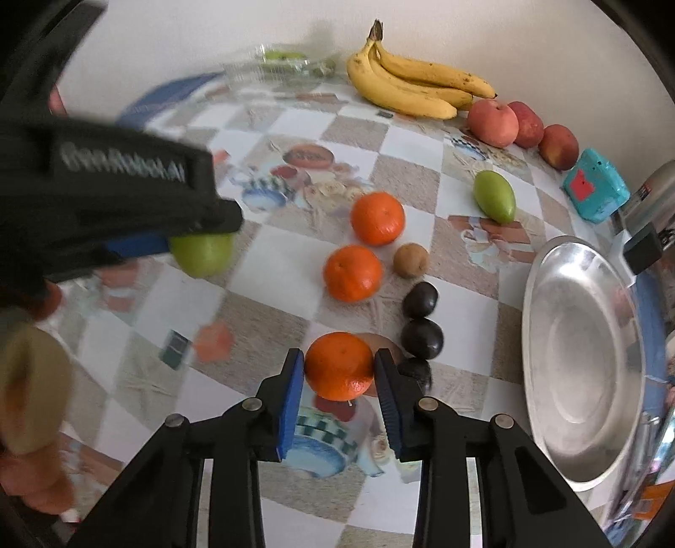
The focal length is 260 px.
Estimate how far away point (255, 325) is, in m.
0.168
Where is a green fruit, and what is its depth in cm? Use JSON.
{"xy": [493, 193], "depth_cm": 19.1}
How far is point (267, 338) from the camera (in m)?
0.165
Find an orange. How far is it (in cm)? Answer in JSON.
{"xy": [338, 360], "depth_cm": 12.1}
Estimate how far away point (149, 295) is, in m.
0.173
